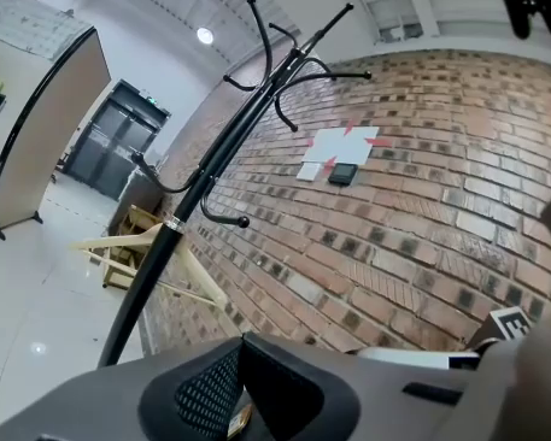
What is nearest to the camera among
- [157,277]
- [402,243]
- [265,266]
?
[157,277]

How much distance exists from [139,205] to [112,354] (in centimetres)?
187.9

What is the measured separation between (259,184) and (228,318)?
63.5 centimetres

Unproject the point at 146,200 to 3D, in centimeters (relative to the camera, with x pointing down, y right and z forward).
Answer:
(-26.4, -140.2, 170.4)

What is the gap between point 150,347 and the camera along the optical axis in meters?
0.767

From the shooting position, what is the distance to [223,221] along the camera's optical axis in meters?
0.304

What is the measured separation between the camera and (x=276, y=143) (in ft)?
3.325

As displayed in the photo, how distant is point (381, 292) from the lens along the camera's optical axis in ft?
1.334

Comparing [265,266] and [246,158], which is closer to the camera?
[265,266]

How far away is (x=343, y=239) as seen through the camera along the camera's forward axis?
0.534 meters

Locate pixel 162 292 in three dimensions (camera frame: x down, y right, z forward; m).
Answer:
(0.463, -0.736, 0.978)

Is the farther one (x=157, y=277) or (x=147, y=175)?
(x=157, y=277)

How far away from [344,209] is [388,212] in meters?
0.135

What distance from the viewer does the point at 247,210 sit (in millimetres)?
868

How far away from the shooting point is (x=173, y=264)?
41.71 inches

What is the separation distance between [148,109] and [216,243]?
4.923 meters

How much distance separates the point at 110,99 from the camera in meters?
2.955
